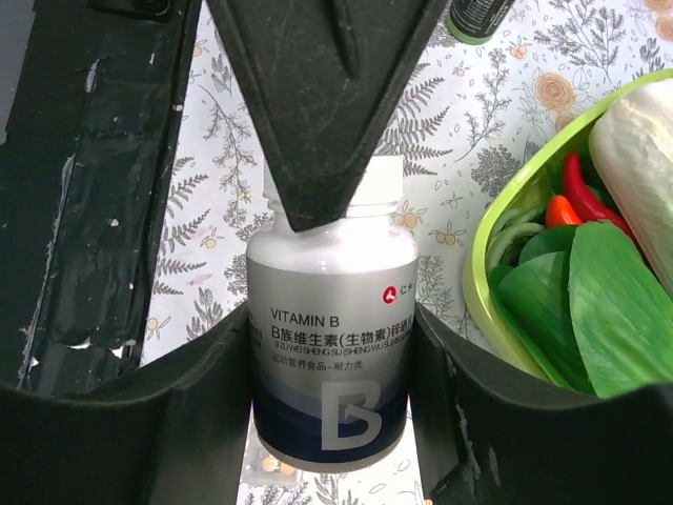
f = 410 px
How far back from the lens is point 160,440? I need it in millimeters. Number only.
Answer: 63
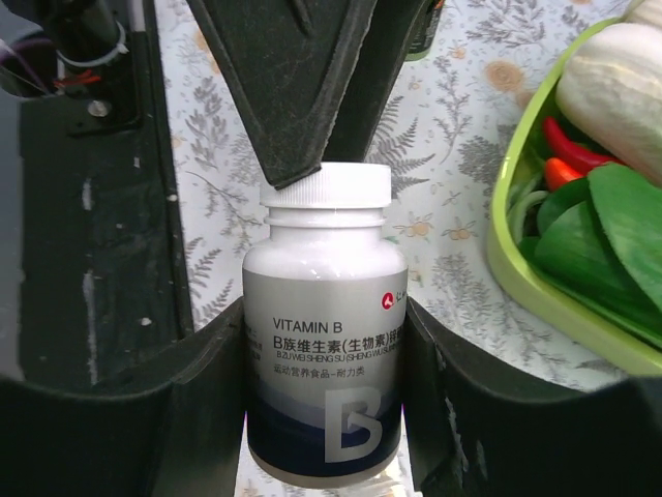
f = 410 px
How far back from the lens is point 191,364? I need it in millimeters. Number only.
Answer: 85
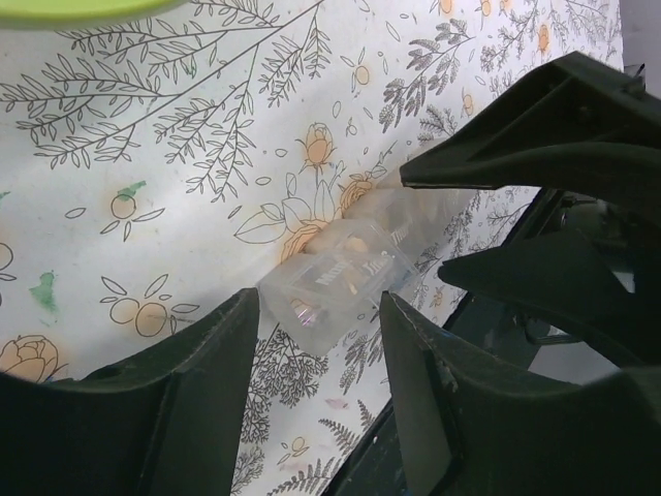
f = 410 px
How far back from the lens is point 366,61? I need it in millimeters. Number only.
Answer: 203
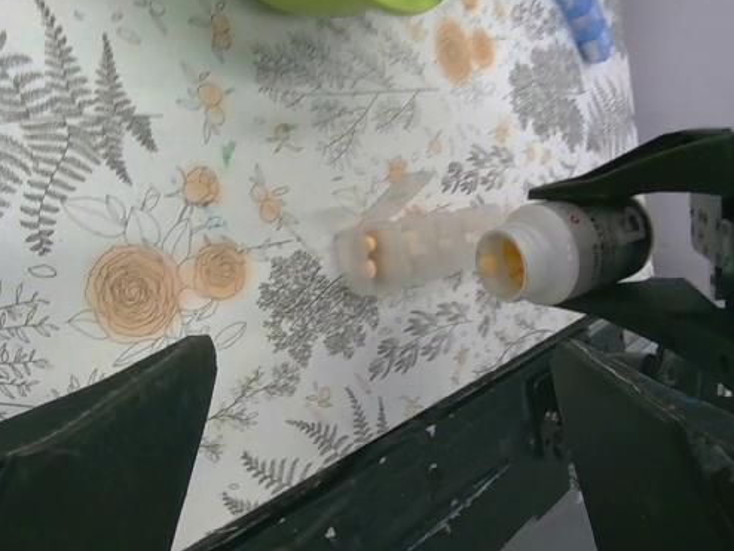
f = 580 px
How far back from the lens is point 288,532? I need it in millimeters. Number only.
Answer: 297
